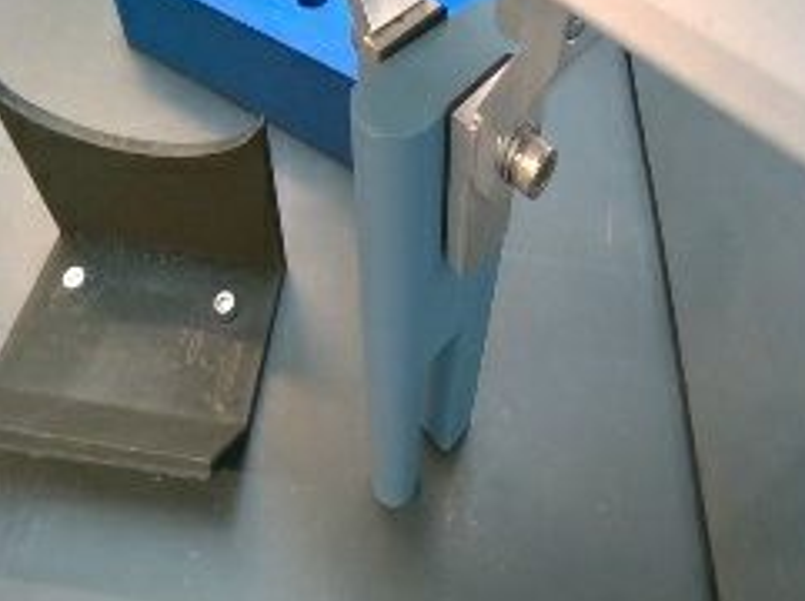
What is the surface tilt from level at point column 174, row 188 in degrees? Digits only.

89

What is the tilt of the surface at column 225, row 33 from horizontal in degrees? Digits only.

89

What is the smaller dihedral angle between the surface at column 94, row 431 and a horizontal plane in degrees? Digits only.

50

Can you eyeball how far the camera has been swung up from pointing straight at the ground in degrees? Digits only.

37

